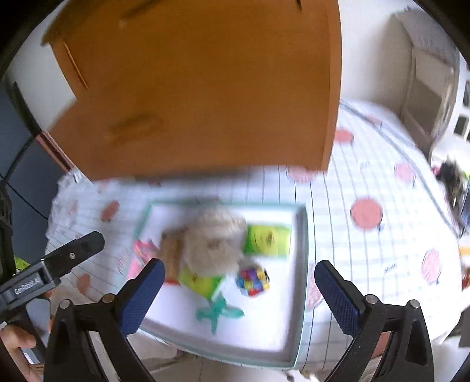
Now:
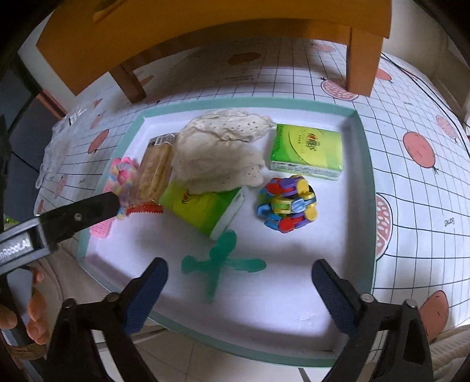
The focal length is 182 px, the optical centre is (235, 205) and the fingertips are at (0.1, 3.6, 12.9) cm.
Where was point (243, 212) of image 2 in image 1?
[229, 286]
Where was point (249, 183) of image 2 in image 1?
[231, 270]
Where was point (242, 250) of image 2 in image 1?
[230, 307]
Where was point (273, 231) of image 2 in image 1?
[247, 296]
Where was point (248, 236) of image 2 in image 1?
[233, 299]
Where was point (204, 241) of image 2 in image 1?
[207, 303]
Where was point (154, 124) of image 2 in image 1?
[160, 211]
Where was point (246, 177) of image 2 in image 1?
[229, 266]
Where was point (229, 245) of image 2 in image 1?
[222, 305]
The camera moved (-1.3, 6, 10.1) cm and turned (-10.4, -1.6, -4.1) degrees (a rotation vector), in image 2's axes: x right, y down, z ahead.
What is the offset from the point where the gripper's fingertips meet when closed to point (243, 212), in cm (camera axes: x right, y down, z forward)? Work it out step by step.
In image 1: (229, 286)
Lens distortion: too large to triangulate
Depth ≈ 15.9 cm
Right of the camera = (x - centre x) × depth / focal length = (243 - 235) × 15.9 / 182 = 0.7 cm
Down from the camera = (y - centre y) × depth / focal length = (212 - 205) × 15.9 / 182 = 0.6 cm
From the fingertips = (right, down, depth) - fingertips = (0.7, 0.6, 15.9) - (0.1, 3.6, 12.9) = (0.6, -3.0, 3.0) cm
Between the fingers? no
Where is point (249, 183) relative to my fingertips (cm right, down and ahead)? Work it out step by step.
In image 1: (231, 270)
Lens distortion: small
Corrected for the turn = (231, 270) rotated by (10.4, 1.6, 4.1) degrees = (233, 234)
Shift in y = 234 - 183 = 51 px
Pixels from centre = 234 - 205 = 29 px
Depth = (focal length × move down - pixels from centre × move ahead) / shift = (182 × 6 - 29 × 10.1) / 51 = (1092 - 292.9) / 51 = 799.1 / 51 = 15.7 cm
Right of the camera = (x - centre x) × depth / focal length = (249 - 235) × 15.7 / 182 = 1.2 cm
Down from the camera = (y - centre y) × depth / focal length = (183 - 205) × 15.7 / 182 = -1.9 cm
From the fingertips = (right, down, depth) - fingertips = (1.2, -1.9, 15.7) - (0.1, 3.6, 12.9) = (1.1, -5.5, 2.8) cm
Between the fingers? no
